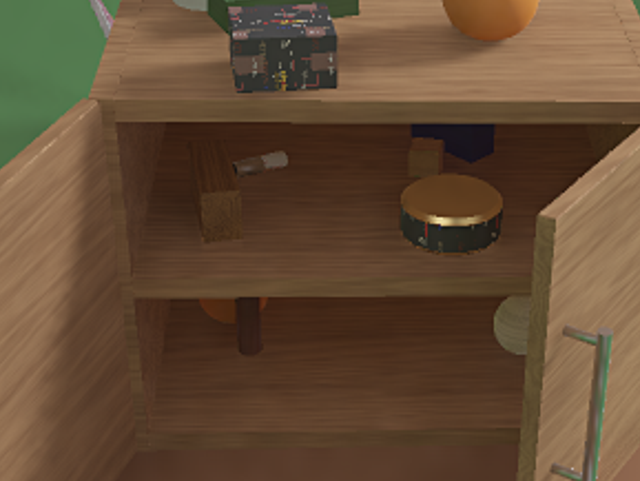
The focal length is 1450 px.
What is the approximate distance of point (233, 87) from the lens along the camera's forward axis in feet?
3.607

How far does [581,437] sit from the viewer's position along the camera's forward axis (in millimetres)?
1091

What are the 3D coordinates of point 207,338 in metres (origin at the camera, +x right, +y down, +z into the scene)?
(-0.104, 0.091, 1.359)

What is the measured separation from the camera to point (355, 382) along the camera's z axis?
4.245ft

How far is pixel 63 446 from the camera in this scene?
110.6 cm

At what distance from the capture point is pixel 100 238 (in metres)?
1.115

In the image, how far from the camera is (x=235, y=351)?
1.340 meters

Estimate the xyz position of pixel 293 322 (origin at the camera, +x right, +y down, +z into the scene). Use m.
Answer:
(-0.025, 0.078, 1.380)

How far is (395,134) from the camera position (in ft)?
4.523

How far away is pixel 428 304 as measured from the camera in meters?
1.403

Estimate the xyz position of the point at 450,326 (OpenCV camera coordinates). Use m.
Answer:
(0.124, 0.082, 1.369)

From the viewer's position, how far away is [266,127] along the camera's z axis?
4.567 ft
